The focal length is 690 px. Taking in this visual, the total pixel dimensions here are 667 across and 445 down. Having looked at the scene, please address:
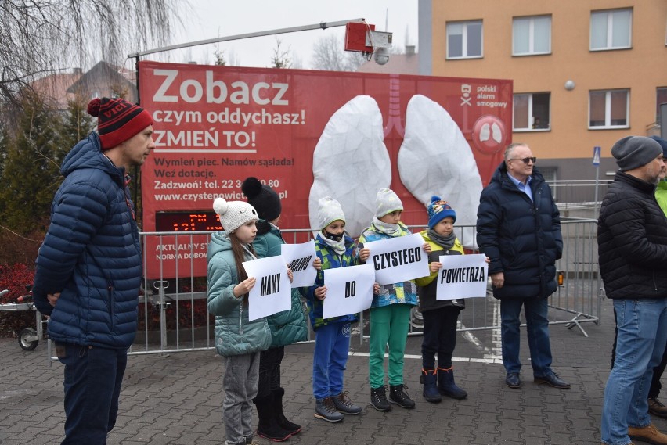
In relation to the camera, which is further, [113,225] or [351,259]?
[351,259]

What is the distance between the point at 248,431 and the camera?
461 centimetres

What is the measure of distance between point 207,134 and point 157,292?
76.4 inches

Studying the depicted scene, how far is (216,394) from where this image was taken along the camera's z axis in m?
6.03

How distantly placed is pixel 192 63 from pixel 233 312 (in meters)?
4.35

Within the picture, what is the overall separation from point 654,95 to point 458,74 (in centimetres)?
788

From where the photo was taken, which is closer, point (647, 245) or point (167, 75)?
point (647, 245)

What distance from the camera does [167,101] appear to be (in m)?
7.73

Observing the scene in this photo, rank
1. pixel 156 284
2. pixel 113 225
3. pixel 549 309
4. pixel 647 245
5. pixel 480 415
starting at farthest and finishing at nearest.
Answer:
pixel 549 309, pixel 156 284, pixel 480 415, pixel 647 245, pixel 113 225

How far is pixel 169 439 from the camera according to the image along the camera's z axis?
4.93 m

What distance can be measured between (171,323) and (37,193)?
5.50 meters

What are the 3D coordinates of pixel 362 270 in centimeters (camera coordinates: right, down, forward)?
(22, 38, 536)

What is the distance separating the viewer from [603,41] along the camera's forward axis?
2812 centimetres

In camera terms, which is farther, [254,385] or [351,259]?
[351,259]

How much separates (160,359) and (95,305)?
418 centimetres

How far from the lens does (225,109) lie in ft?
26.3

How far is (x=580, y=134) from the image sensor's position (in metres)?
28.4

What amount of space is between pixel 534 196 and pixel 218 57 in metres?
9.04

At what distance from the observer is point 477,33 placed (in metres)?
29.4

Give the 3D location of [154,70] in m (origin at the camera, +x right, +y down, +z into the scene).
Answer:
(-2.00, -1.70, 7.68)

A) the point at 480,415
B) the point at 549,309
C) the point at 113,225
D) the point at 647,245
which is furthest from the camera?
the point at 549,309

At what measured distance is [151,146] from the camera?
3678 millimetres

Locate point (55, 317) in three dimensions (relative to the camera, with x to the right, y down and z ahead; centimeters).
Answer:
(-135, 46, 334)
